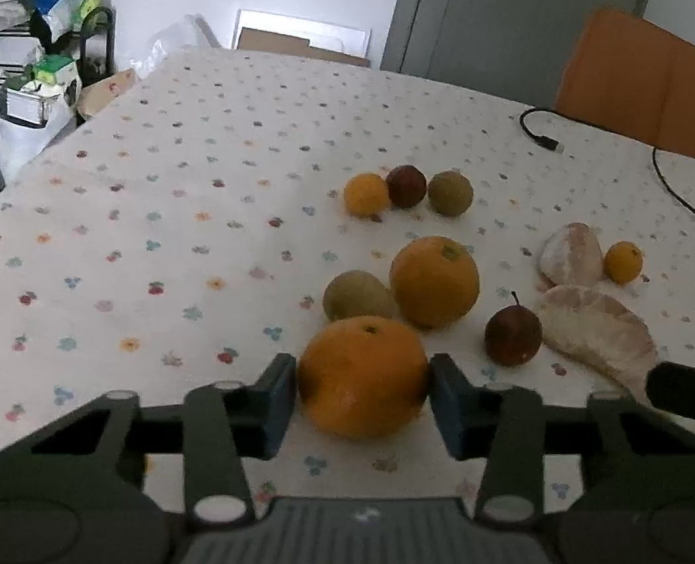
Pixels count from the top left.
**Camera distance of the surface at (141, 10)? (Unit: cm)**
148.9 cm

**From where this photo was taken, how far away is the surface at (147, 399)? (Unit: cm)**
16.0 cm

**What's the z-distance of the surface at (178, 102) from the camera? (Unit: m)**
0.344 m

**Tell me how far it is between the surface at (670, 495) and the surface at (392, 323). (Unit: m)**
0.104 m

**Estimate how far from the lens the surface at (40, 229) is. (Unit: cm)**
20.8 cm

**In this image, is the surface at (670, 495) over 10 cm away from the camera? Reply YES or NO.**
NO

